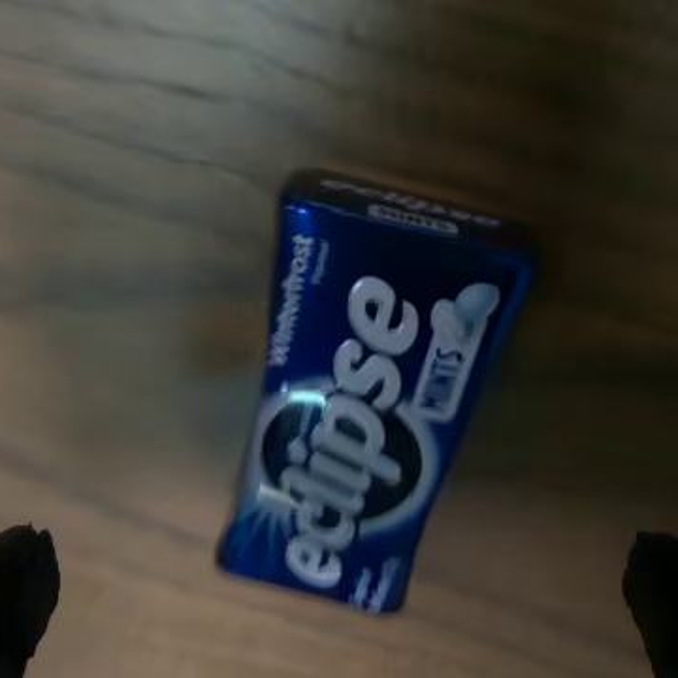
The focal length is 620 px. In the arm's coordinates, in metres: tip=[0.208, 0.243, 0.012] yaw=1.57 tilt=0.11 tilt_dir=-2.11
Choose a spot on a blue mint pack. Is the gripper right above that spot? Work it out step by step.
Blue mint pack: pixel (385, 385)
Spot straight below the gripper: (351, 518)
Offset right in the image ≈ 0.005 m
Offset up in the image ≈ 0.026 m
Image right, in the arm's axes = (cos(yaw), sin(yaw)) = (cos(1.57), sin(1.57)) = (0.001, 1.000)
Image up, in the arm's axes = (-sin(yaw), cos(yaw)) = (-1.000, 0.001)
Move = offset right × image right + offset up × image up = 0.005 × (0.001, 1.000) + 0.026 × (-1.000, 0.001) = (-0.026, 0.005) m
Goal = tip + move = (0.208, 0.243) + (-0.026, 0.005) = (0.182, 0.248) m
Length of the move = √((-0.026)² + 0.005²) = 0.026 m
Lined up (within 0.02 m)? 0.026 ≥ 0.02, so no
